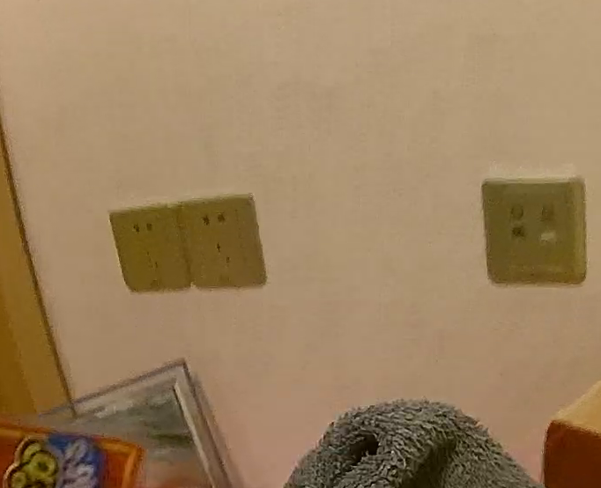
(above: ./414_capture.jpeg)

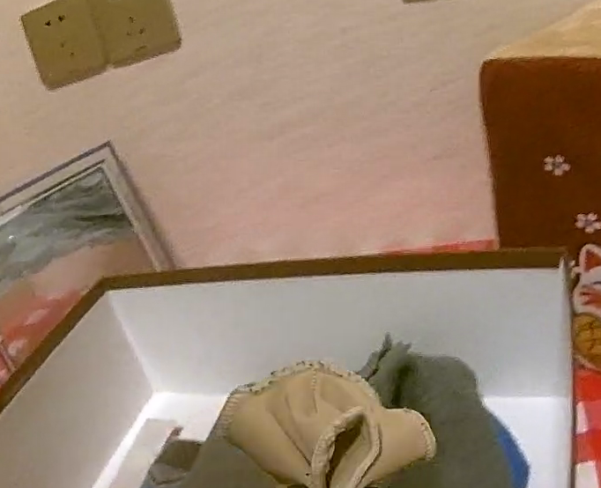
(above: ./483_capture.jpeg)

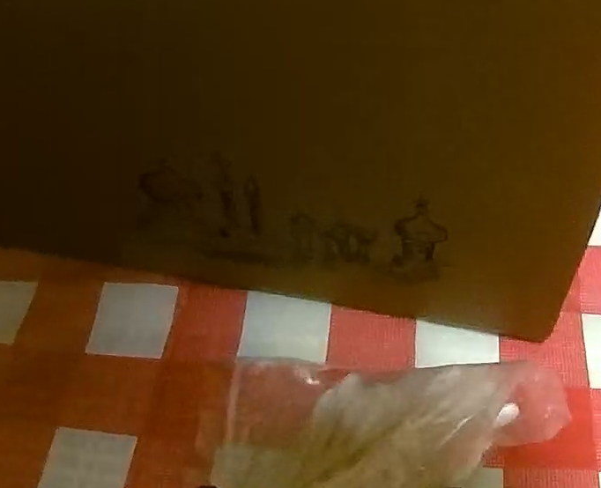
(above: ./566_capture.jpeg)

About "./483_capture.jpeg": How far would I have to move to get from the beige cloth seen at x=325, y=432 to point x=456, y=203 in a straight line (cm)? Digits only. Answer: 51.6
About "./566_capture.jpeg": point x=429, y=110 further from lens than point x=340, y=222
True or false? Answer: false
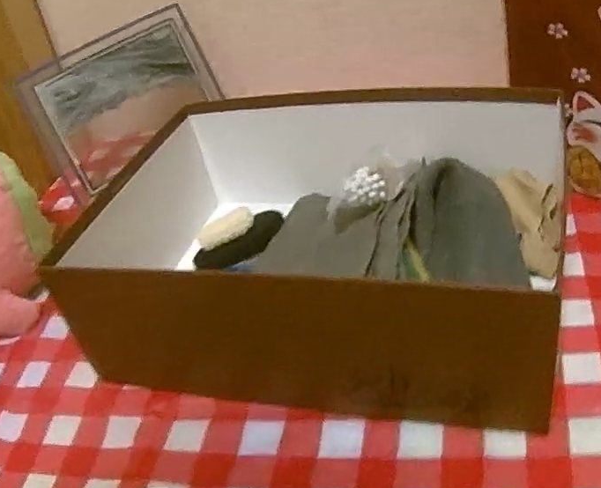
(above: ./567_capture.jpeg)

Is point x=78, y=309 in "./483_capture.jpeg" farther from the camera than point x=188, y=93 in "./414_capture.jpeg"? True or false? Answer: false
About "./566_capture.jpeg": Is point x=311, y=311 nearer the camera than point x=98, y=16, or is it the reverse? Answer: point x=98, y=16
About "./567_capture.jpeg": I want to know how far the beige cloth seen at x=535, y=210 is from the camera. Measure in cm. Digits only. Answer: 50.3
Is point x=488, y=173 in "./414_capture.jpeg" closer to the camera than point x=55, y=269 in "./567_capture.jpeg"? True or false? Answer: false
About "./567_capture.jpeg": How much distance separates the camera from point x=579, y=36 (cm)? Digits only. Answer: 47.3
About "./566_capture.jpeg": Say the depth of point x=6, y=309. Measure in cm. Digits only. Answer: 21.6
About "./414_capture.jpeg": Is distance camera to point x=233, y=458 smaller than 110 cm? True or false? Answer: true
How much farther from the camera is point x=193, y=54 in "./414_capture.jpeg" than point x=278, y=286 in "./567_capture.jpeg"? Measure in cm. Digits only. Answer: 23.2
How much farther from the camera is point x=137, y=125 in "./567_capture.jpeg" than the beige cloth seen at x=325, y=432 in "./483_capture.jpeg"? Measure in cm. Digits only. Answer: 59.2
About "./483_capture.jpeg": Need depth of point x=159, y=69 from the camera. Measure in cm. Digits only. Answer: 63.1
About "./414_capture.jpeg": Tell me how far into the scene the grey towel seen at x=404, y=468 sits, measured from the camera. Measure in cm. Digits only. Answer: 11.5
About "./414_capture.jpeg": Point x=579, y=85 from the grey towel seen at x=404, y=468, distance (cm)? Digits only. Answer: 44.1
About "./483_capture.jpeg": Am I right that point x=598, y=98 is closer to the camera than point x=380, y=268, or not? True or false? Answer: true
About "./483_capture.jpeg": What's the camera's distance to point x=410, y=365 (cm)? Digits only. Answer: 35.0
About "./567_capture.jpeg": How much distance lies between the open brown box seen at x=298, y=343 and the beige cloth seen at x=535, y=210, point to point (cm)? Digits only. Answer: 23.7
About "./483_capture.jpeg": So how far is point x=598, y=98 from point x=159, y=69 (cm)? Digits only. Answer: 43.1
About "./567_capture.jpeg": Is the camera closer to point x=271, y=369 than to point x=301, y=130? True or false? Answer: true
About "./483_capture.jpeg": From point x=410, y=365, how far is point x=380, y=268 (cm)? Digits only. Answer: 7.8
